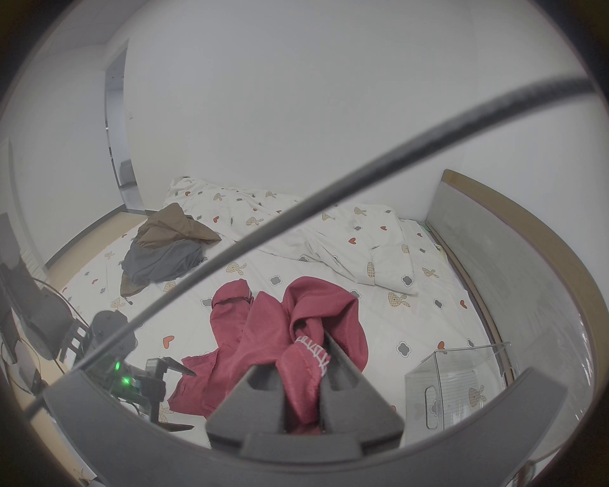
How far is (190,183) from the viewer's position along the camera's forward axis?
107.3cm

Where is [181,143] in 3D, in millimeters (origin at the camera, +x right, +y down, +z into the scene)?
(-1011, -826, 1028)

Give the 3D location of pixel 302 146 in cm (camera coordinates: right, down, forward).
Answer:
(-1.0, -60.7, 94.4)

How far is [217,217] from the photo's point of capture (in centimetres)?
88.9

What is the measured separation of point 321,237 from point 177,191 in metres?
1.152

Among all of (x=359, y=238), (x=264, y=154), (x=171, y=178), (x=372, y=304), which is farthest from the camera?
(x=171, y=178)

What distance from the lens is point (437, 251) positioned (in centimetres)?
77.1

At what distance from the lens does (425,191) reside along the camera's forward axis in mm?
946

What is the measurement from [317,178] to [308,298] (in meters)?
1.061

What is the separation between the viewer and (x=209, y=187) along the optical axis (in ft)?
3.531

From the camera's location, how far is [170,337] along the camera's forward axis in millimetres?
353

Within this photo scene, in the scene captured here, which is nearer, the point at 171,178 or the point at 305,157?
the point at 305,157

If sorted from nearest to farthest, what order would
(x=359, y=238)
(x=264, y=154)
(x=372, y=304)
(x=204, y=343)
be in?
(x=204, y=343) → (x=372, y=304) → (x=359, y=238) → (x=264, y=154)

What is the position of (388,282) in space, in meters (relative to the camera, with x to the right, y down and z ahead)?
(0.301, 0.139, 0.538)

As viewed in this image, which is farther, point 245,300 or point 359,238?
point 359,238

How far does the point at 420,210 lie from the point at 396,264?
2.387 ft

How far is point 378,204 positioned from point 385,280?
0.700 metres

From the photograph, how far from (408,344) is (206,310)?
2.042ft

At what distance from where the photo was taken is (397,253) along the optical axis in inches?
24.93

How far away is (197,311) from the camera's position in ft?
1.442

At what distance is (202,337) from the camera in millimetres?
375

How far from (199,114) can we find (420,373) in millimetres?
1730
